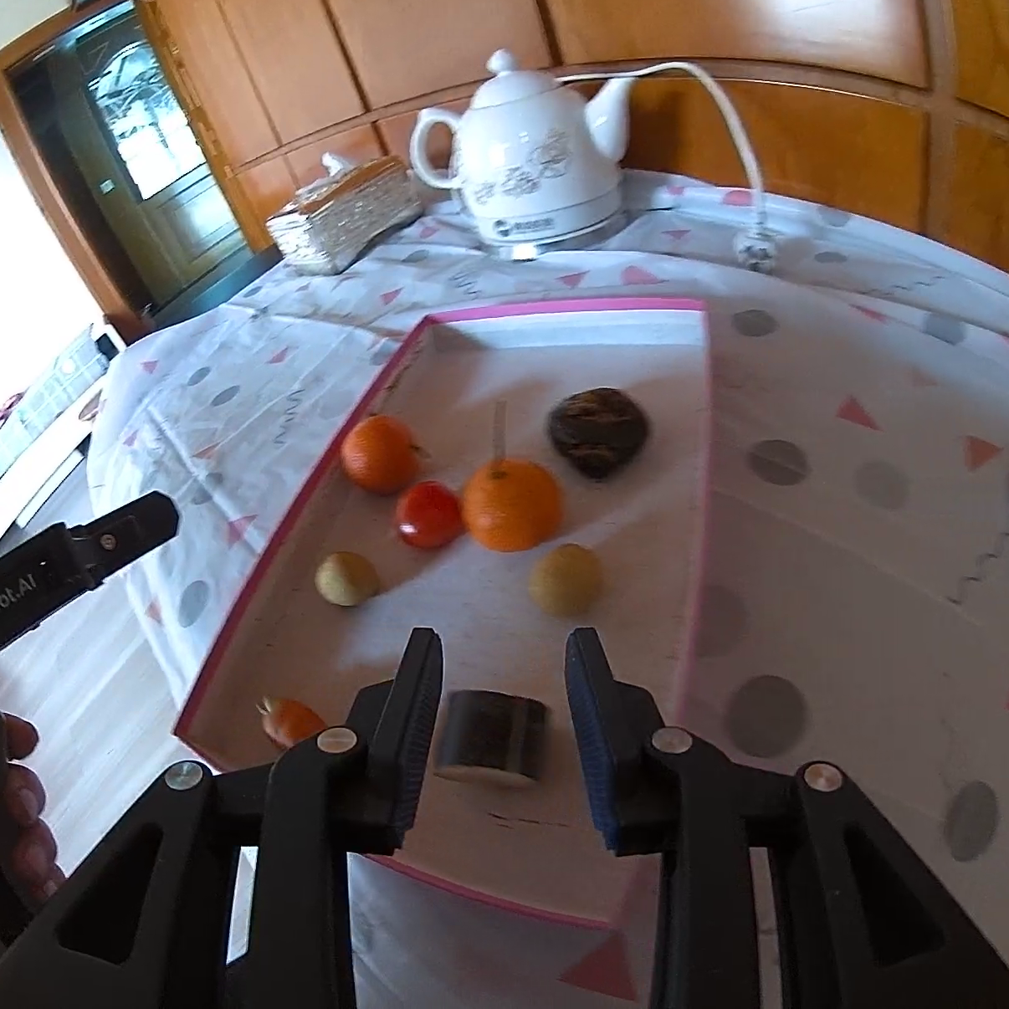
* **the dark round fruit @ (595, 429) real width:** 41 millimetres.
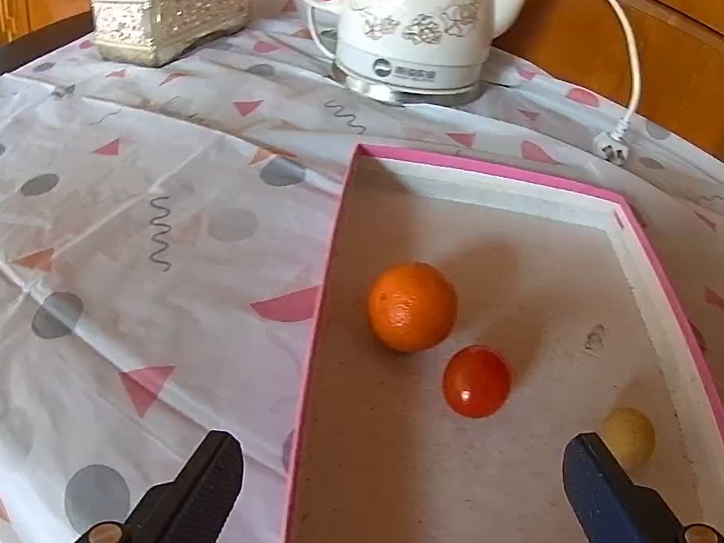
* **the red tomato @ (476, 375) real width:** 28 millimetres.
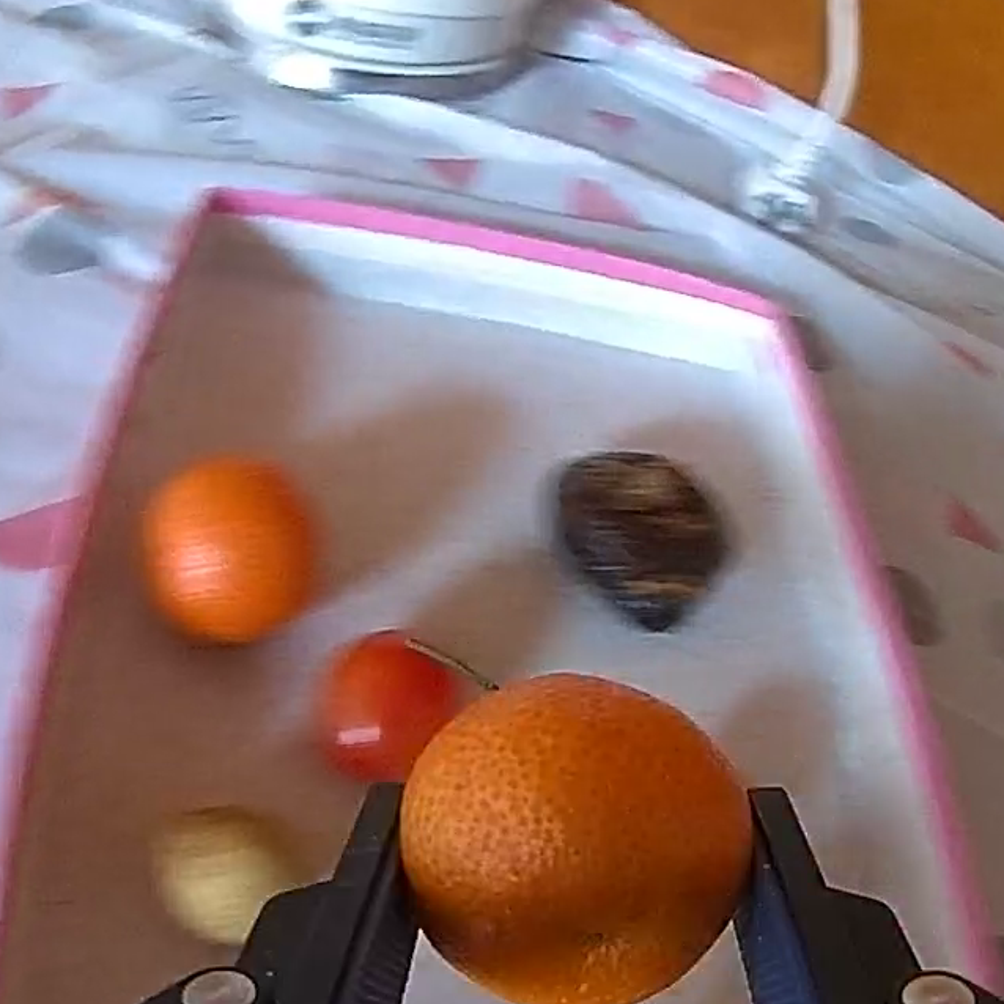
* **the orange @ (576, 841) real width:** 37 millimetres.
